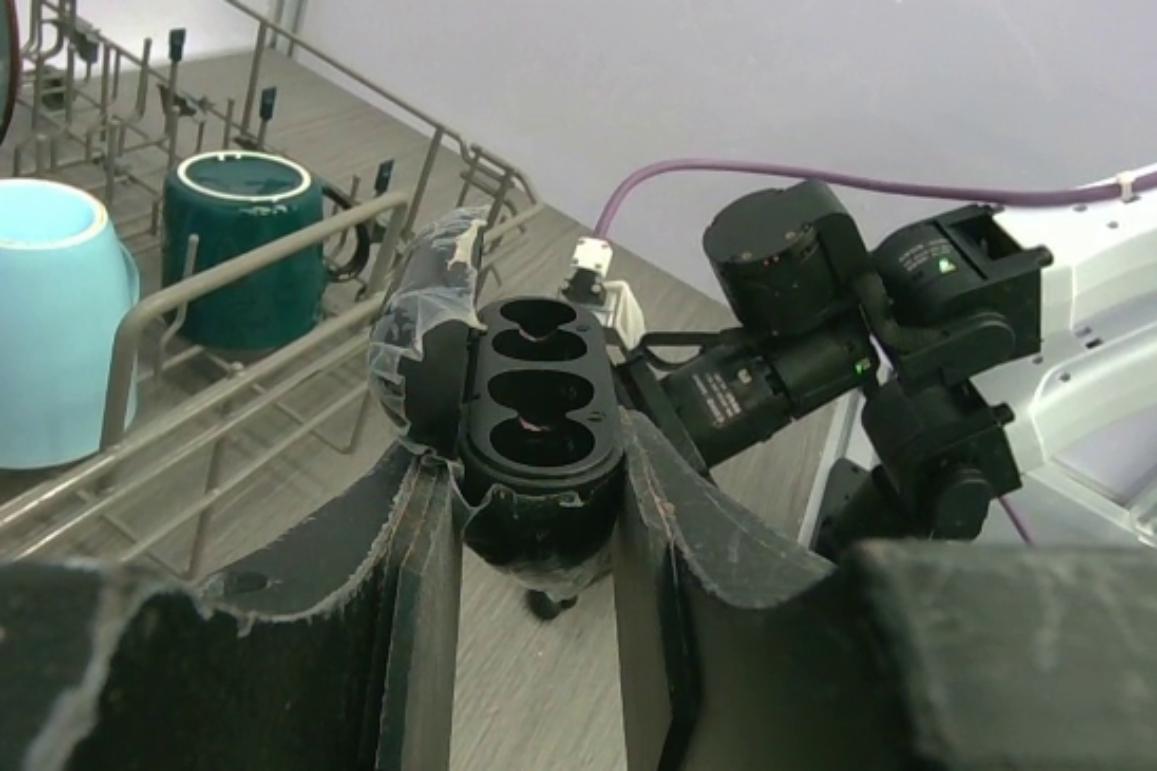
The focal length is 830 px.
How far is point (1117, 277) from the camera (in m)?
0.401
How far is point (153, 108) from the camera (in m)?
0.705
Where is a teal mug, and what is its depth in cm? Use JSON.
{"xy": [226, 199], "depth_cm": 40.9}
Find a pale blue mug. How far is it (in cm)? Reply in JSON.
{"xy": [30, 273], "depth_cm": 31.0}
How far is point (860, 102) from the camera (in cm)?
72.2
